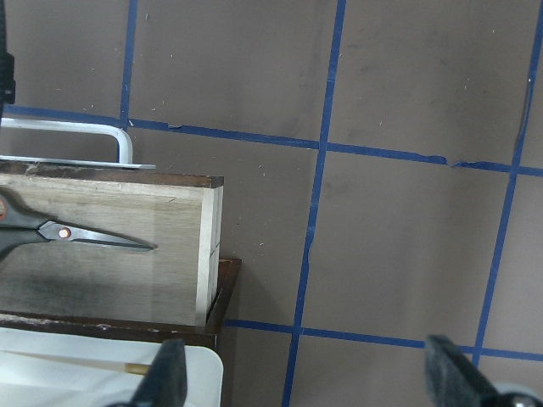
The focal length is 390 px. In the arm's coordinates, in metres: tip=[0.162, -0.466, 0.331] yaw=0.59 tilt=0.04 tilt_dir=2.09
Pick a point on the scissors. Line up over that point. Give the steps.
Scissors: pixel (23, 226)
Spot straight below the gripper: (284, 234)
Error right in the image ≈ -0.238 m
Error up in the image ≈ 0.032 m
Image right, in the arm's axes = (cos(yaw), sin(yaw)) = (cos(0.59), sin(0.59)) = (0.831, 0.556)
Image up, in the arm's axes = (-sin(yaw), cos(yaw)) = (-0.556, 0.831)
Move = error right × image right + error up × image up = -0.238 × (0.831, 0.556) + 0.032 × (-0.556, 0.831) = (-0.216, -0.106) m
Goal = tip + move = (0.162, -0.466) + (-0.216, -0.106) = (-0.054, -0.572) m
Length of the move = √((-0.216)² + (-0.106)²) = 0.241 m
Lined up before moving (within 0.02 m)? 0.241 ≥ 0.02, so no
